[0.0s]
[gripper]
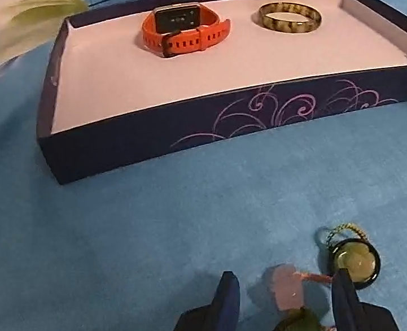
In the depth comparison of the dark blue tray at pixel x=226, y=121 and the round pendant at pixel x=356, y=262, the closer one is the round pendant.
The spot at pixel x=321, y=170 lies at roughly seventeen centimetres from the camera.
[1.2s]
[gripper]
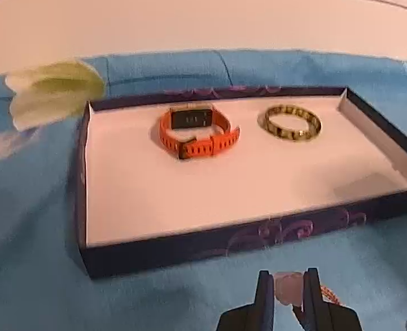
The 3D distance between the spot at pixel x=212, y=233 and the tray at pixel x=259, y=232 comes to three centimetres.
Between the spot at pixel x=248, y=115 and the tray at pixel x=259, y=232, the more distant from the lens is the spot at pixel x=248, y=115.
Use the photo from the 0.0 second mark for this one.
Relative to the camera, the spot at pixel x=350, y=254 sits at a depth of thirteen centimetres.
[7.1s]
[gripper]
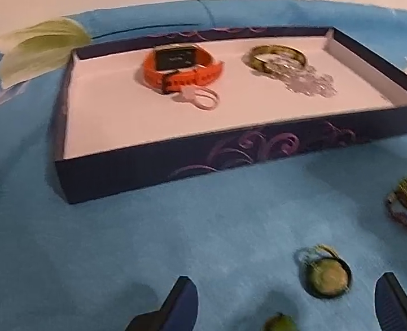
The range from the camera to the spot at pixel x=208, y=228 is eighteen centimetres.
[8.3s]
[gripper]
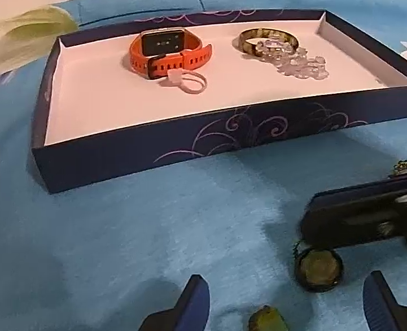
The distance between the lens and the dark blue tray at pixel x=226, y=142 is twenty-one centimetres.
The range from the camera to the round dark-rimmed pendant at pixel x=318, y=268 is fourteen centimetres.
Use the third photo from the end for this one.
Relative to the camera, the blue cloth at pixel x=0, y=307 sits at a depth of eighteen centimetres.
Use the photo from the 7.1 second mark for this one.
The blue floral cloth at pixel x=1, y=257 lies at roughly seventeen centimetres from the camera.
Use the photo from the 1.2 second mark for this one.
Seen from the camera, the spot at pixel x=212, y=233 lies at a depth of twenty centimetres.
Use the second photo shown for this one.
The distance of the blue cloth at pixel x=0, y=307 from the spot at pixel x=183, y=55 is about thirty-three centimetres.
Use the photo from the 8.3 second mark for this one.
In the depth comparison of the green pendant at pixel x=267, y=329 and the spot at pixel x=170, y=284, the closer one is the green pendant at pixel x=267, y=329.
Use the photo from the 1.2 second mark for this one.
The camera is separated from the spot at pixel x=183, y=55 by forty-one centimetres.
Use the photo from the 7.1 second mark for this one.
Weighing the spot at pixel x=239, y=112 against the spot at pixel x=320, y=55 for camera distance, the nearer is the spot at pixel x=239, y=112.
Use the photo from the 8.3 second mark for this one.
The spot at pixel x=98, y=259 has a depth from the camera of sixteen centimetres.
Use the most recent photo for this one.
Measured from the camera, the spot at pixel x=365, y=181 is nineteen centimetres away.
